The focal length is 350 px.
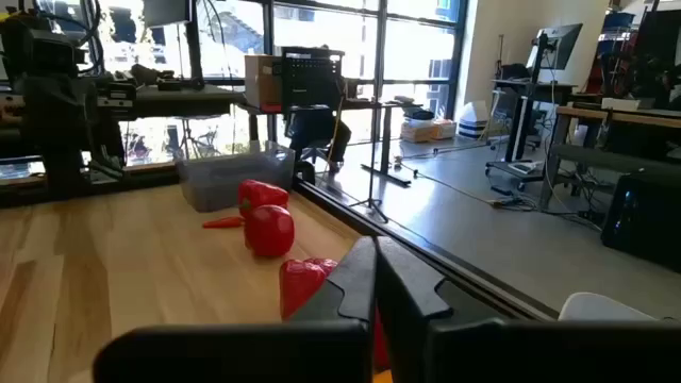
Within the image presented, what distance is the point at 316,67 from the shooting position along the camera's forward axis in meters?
2.54

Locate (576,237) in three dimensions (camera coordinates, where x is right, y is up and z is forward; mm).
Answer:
(1644, -318, 2452)

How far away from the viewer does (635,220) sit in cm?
219.5

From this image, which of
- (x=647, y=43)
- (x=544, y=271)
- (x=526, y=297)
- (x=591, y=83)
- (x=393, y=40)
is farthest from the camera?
(x=393, y=40)

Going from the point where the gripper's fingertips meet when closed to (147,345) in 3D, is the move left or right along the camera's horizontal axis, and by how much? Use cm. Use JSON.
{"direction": "left", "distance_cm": 3.0}

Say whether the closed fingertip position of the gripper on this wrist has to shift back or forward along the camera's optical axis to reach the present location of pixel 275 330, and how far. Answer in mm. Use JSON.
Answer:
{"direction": "back", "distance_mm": 74}

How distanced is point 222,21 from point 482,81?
3519mm

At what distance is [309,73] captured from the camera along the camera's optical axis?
99.45 inches

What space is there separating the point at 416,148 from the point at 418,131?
260 millimetres

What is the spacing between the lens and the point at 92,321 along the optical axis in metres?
0.33

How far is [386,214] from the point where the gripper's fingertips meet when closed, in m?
2.65

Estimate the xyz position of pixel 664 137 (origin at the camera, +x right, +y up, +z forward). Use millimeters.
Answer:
(2079, 363, 2238)

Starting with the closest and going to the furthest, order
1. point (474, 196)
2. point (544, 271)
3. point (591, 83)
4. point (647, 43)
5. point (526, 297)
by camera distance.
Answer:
point (526, 297), point (544, 271), point (647, 43), point (474, 196), point (591, 83)

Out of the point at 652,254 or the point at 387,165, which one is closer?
the point at 652,254

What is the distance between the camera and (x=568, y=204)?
2969mm

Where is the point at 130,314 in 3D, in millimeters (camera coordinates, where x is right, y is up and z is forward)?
(-214, -120, 339)

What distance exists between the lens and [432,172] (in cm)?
374.7

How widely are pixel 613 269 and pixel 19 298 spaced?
2615mm

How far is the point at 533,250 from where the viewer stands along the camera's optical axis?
7.421 feet

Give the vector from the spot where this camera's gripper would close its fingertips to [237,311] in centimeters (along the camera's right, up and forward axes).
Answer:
(-12.1, -10.1, 24.1)

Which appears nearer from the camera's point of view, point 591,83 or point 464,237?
point 464,237

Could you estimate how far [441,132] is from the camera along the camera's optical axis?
16.625ft

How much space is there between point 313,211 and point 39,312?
36.7cm

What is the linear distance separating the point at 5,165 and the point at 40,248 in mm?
327

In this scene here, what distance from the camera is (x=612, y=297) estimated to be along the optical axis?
5.913 feet

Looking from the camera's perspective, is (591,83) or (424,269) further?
(591,83)

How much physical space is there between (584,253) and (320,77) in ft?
7.16
